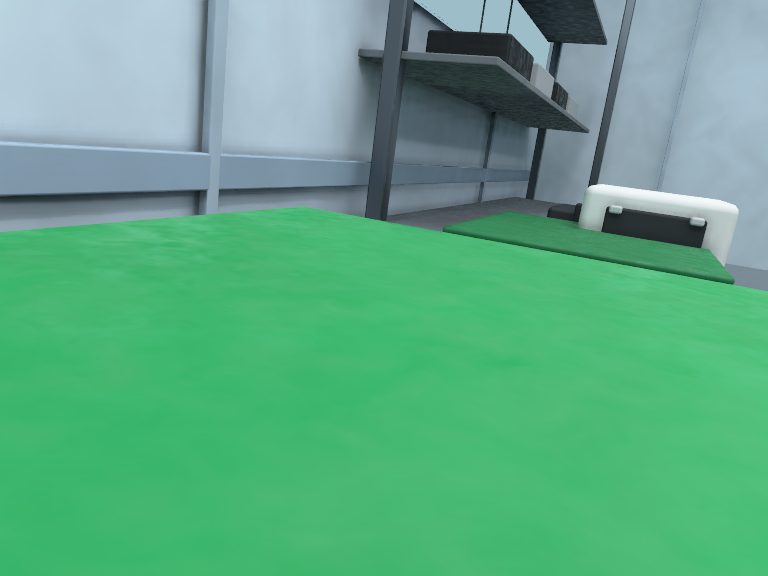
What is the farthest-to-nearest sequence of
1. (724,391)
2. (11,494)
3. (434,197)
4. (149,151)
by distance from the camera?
(434,197) → (149,151) → (724,391) → (11,494)

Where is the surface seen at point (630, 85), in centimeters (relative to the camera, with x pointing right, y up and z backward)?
(197.3, 162.0, -463.5)

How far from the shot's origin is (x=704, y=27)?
436.6 centimetres

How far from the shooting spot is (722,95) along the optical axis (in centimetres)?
439.3

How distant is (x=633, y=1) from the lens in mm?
3896

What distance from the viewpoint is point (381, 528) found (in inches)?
6.53

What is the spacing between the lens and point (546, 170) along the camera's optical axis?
500.9 centimetres

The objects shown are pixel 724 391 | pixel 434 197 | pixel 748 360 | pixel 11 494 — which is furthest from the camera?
pixel 434 197

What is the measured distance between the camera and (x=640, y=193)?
1.873 metres

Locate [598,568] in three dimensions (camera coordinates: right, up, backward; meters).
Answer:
(0.060, -0.078, -0.161)

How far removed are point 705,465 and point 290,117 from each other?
1482 mm

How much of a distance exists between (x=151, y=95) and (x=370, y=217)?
0.874m

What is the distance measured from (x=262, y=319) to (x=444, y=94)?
2455 millimetres

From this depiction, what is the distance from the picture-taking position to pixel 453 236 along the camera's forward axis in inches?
29.91

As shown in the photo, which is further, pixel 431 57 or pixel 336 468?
pixel 431 57

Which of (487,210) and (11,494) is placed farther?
(487,210)

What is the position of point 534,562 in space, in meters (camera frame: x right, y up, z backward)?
(0.042, -0.076, -0.160)

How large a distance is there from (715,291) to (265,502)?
1.902 ft

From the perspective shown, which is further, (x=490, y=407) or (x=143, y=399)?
(x=490, y=407)

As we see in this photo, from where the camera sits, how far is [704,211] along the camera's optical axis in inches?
70.76

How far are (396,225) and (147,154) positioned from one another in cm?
58.2

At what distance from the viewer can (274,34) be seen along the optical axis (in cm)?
142.4

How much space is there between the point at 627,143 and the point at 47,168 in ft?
15.280
